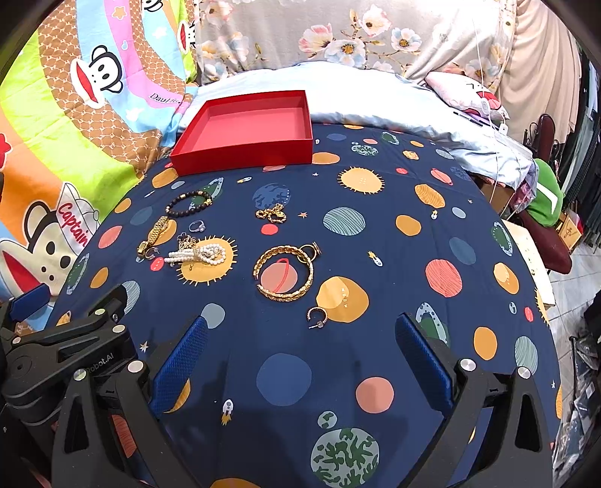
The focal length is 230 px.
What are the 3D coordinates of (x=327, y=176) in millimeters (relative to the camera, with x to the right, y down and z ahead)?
(38, -112, 332)

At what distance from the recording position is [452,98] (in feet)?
2.353

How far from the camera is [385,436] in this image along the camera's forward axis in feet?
0.406

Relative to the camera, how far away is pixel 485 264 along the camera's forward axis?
8.77 inches

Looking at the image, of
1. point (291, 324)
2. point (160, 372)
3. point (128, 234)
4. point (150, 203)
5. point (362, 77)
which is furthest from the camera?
point (362, 77)

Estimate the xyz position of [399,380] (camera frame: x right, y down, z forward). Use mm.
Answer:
(77, 101, 153)

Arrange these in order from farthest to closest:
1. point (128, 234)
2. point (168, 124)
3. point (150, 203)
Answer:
point (168, 124), point (150, 203), point (128, 234)

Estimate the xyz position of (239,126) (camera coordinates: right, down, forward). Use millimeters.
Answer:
(-137, -276, 442)

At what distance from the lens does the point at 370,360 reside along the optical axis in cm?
16.6

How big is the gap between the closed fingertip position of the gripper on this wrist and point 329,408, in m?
0.082

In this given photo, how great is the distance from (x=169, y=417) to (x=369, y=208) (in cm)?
31.3

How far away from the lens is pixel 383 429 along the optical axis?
0.419 feet

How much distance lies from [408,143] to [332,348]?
470 mm

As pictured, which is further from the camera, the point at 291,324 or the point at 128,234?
the point at 128,234

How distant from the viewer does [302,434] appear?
13.0 centimetres

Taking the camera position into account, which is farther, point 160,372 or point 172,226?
point 172,226

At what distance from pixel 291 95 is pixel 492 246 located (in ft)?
1.659

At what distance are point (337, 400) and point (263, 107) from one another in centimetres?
57.8

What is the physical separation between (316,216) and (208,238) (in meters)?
0.131

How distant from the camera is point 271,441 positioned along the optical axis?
126 mm

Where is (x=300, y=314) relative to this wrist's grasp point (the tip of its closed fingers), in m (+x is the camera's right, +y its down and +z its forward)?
(-0.002, 0.017, 0.066)

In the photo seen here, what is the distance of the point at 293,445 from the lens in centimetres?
12.4

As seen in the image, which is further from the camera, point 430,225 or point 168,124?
point 168,124

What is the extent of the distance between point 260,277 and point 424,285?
0.164m

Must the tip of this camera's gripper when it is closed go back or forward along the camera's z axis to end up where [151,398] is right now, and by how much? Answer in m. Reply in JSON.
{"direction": "back", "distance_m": 0.074}

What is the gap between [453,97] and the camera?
714 millimetres

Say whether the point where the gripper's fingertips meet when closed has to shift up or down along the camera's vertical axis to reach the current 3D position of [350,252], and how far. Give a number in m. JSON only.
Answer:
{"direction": "up", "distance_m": 0.037}
